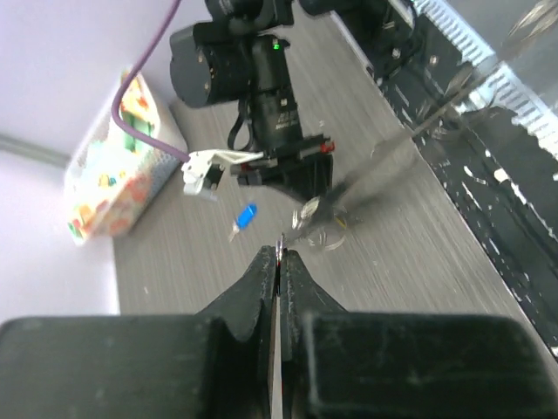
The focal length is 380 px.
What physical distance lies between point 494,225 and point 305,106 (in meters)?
0.34

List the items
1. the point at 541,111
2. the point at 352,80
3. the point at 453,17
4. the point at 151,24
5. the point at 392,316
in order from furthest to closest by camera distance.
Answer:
the point at 151,24
the point at 352,80
the point at 453,17
the point at 541,111
the point at 392,316

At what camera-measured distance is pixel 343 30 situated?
597 mm

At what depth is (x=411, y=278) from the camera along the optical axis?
43.9 cm

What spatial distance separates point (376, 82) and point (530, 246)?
29.4 cm

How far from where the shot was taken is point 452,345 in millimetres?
33

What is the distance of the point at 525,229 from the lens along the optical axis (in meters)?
0.38

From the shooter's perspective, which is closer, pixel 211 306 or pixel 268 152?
pixel 211 306

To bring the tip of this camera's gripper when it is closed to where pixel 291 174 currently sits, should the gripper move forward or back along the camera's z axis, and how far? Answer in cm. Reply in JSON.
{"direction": "forward", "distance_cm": 24.8}

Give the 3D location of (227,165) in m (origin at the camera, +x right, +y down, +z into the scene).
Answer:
(-0.049, -0.042, 0.363)

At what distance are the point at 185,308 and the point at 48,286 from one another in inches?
12.91

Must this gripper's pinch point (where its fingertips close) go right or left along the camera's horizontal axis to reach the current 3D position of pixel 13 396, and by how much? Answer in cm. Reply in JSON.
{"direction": "left", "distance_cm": 2.1}

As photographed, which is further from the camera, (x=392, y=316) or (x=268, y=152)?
(x=268, y=152)

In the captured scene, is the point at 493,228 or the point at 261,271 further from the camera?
the point at 493,228

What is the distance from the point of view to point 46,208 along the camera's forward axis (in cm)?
88.2

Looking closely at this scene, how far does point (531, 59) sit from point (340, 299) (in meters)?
0.35

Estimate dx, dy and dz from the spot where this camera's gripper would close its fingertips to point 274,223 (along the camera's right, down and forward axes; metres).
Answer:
(-0.007, 0.004, 0.448)

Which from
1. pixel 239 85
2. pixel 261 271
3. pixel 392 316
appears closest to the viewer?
pixel 392 316

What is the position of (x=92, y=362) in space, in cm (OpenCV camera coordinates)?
(-1.6, 1.3, 3.2)

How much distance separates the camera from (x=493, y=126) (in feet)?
1.36

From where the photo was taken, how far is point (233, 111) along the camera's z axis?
2.409ft

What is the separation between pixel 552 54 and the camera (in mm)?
393

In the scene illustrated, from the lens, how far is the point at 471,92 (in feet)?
1.44

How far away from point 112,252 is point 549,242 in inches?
34.44

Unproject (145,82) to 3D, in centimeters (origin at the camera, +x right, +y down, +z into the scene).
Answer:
(-27.7, -26.3, 78.1)

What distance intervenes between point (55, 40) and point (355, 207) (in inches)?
26.76

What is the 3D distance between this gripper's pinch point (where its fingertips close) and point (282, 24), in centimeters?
28.4
